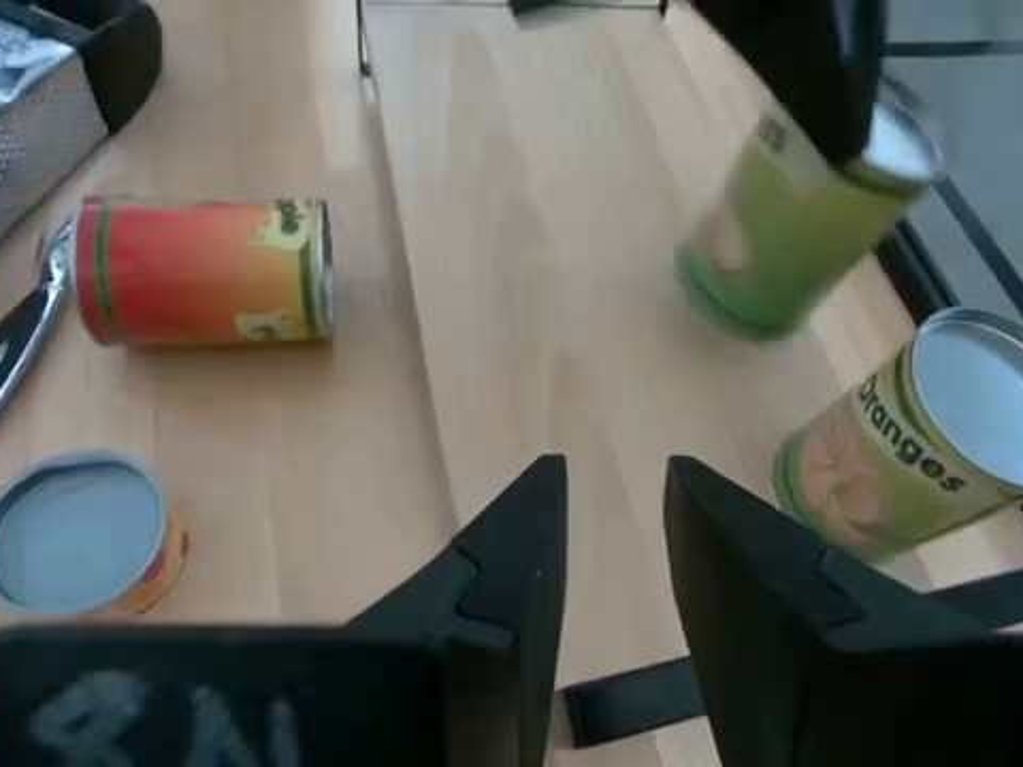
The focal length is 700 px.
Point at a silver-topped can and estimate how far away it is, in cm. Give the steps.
Pixel: (802, 214)
Endpoints: (744, 146), (861, 257)
Apparent span = √((861 - 744)² + (257 - 146)²) = 161 px
True span ≈ 6.3 cm
Depth = focal length · true span / apparent span = 700 · 6.3 / 161 = 27.4 cm
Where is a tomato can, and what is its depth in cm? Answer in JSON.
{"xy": [82, 540], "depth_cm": 26.3}
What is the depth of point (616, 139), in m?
0.396
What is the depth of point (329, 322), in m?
0.328
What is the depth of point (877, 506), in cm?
25.8
